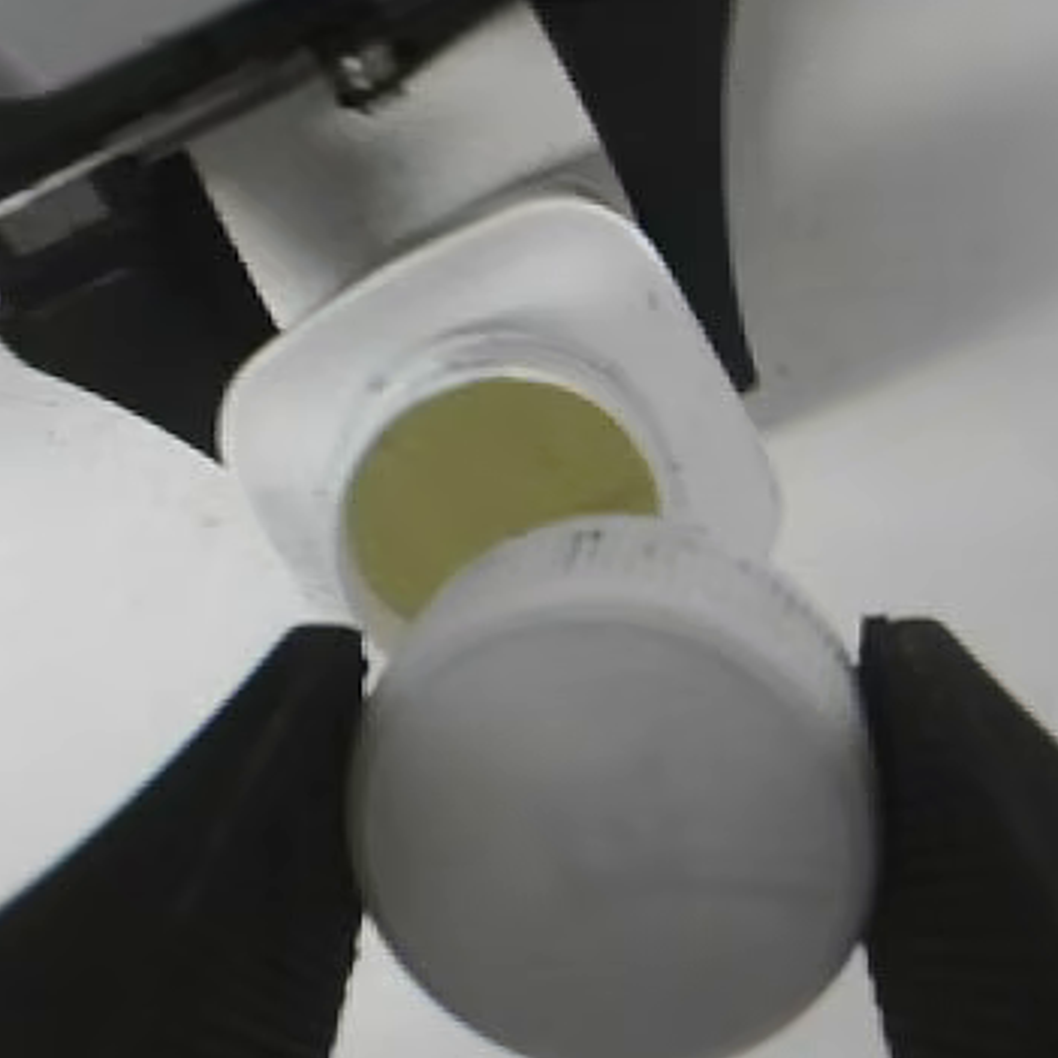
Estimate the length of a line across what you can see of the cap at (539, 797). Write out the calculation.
True span ≈ 3.7 cm
Edge pixels: (354, 797), (872, 797)
Apparent span = 872 - 354 = 518 px
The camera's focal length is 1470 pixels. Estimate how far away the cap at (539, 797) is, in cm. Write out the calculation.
Distance = focal length * true span / apparent span = 1470 * 3.7 / 518 = 10.5 cm
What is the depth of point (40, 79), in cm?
11.0
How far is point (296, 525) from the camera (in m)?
0.17
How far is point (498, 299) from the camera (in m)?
0.17
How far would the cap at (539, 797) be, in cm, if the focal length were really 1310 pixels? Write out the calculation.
Distance = focal length * true span / apparent span = 1310 * 3.7 / 518 = 9.4 cm
